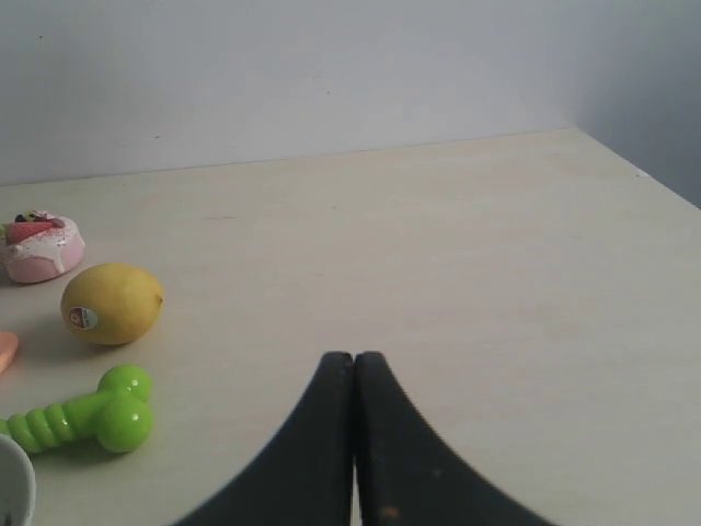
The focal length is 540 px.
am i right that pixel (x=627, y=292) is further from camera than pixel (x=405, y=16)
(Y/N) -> N
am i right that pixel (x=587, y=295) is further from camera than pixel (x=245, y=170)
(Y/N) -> N
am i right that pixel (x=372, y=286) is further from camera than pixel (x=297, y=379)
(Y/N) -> Y
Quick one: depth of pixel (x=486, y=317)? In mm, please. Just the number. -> 414
